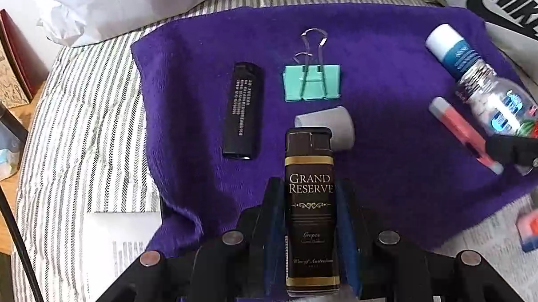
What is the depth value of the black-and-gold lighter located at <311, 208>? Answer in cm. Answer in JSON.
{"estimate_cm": 11}
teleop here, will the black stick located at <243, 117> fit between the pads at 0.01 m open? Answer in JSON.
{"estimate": false}
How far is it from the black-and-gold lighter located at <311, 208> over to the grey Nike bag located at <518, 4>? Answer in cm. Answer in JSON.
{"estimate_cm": 34}
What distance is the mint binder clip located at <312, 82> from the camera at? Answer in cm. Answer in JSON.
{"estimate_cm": 20}
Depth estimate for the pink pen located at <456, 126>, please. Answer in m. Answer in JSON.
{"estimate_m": 0.21}
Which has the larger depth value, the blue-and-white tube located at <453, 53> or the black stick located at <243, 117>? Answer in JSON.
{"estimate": "blue-and-white tube"}
